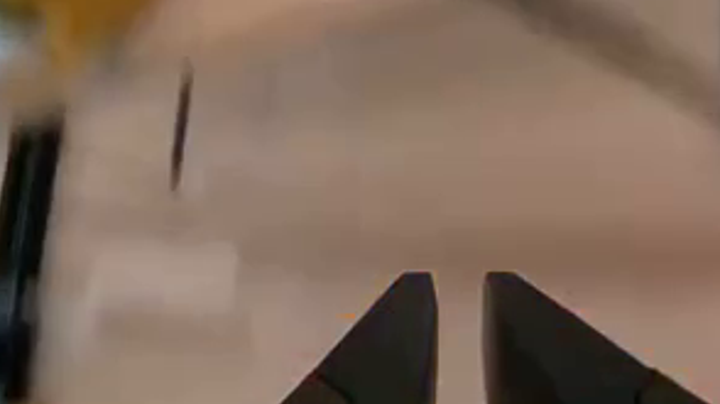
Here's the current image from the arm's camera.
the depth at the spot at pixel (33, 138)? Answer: 76.6cm
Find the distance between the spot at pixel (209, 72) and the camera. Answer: 57.2cm
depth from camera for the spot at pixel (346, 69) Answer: 46.0cm
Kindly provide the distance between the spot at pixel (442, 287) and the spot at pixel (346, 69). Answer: 14.8cm
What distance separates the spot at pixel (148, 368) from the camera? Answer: 56.5cm
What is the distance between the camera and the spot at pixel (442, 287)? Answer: 38.1cm
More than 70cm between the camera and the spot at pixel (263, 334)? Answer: no
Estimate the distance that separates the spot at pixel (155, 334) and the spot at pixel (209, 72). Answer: 18.7cm
